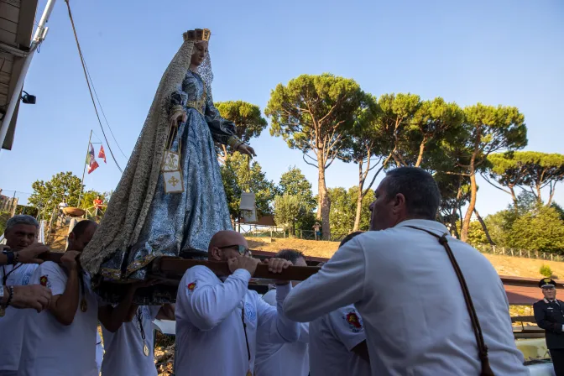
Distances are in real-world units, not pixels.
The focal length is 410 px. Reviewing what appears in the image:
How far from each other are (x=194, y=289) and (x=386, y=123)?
2700cm

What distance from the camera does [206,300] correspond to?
6.63 ft

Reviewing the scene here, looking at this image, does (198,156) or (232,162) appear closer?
(198,156)

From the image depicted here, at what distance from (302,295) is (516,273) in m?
24.5

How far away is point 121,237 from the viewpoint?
2.61 m

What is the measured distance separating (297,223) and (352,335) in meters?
27.1

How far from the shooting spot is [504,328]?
1485mm

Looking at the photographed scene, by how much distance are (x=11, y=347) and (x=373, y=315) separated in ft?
7.94

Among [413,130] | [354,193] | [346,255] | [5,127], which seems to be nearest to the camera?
[346,255]

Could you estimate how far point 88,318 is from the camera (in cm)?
273

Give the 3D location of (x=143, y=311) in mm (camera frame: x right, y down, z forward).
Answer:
(-1183, 1055, 3482)

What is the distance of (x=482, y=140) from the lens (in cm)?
2823

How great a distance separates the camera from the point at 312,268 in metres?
2.04

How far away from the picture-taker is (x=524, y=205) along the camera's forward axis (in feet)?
121

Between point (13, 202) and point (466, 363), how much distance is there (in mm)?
25473

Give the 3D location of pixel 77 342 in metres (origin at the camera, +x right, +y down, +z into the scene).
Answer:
(-1.30, 0.98, 2.59)

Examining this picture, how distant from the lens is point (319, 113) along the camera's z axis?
27516 millimetres

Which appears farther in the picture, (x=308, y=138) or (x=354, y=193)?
(x=354, y=193)

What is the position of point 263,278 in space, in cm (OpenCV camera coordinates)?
(-10, 50, 226)

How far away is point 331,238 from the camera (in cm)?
2755

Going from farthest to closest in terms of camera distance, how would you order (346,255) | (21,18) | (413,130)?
(413,130)
(21,18)
(346,255)

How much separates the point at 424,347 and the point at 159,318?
10.1ft
